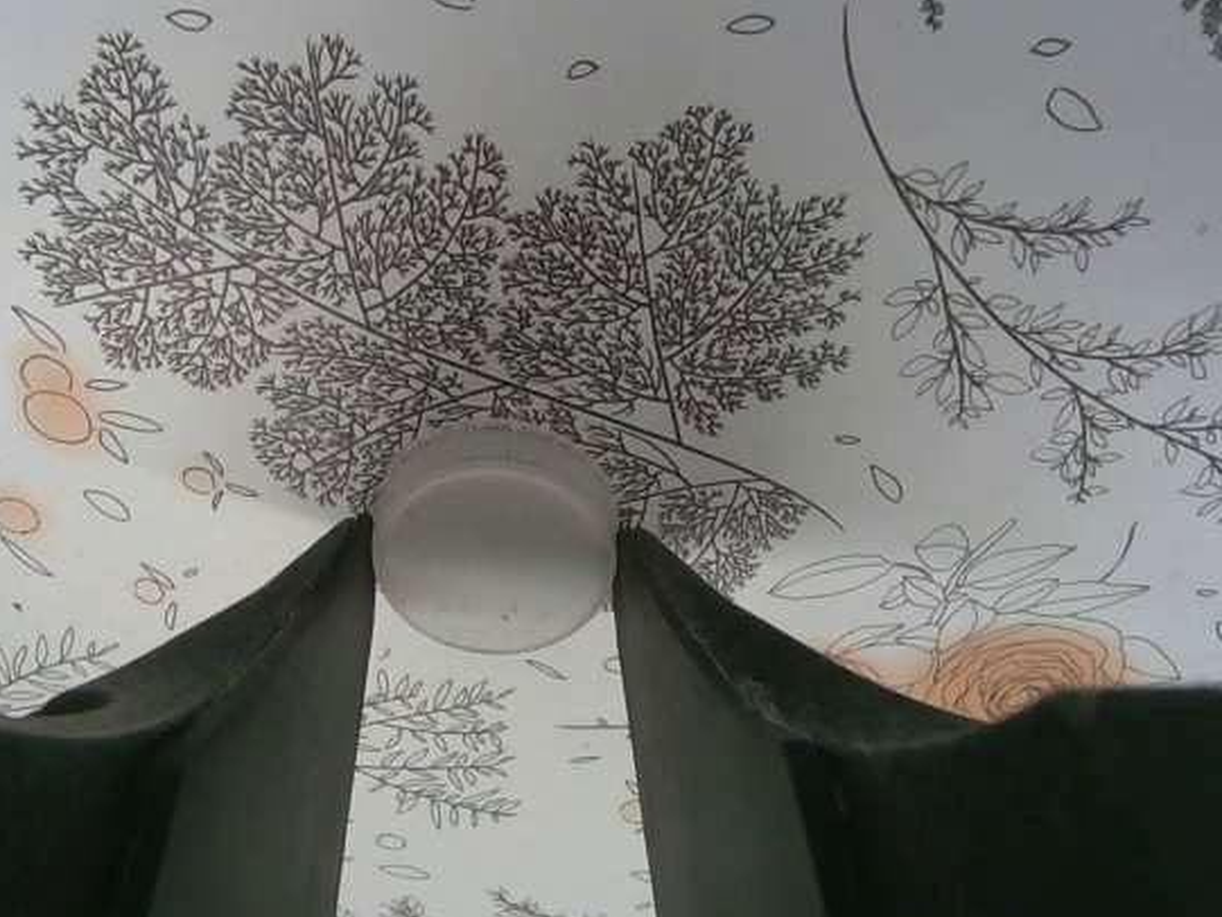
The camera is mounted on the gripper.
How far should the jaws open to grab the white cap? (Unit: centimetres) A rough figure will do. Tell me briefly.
Somewhere near 4cm.
